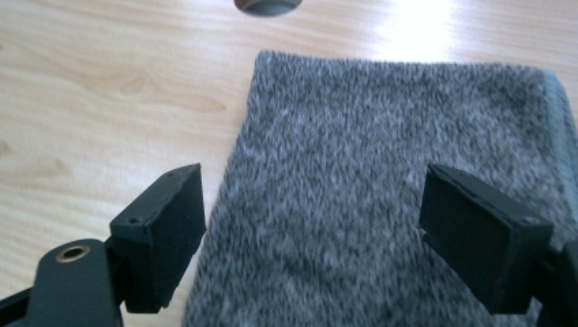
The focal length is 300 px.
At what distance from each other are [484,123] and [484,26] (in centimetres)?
9.6

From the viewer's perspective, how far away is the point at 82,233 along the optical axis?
0.417ft

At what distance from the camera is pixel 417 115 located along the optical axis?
0.444 ft

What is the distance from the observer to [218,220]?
4.42 inches

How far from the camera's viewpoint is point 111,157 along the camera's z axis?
14.7 cm

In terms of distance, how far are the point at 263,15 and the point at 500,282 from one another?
197 mm

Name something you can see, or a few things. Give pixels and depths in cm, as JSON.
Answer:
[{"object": "grey weave", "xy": [381, 184], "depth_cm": 11.9}]

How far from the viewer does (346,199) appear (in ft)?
0.379

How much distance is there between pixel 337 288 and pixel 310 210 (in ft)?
0.095

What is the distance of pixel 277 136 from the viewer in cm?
13.1

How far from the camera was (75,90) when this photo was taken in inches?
6.74

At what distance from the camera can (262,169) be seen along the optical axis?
123mm

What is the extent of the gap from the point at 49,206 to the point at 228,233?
90 mm

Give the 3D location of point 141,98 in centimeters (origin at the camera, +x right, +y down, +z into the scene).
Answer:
(-8.3, -3.6, 16.6)

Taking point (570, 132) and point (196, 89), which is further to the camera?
point (196, 89)

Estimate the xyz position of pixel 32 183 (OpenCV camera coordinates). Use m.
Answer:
(-0.123, 0.010, 0.141)

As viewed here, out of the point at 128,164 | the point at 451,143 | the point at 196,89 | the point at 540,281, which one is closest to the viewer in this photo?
the point at 540,281

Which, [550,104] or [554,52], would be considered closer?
[550,104]
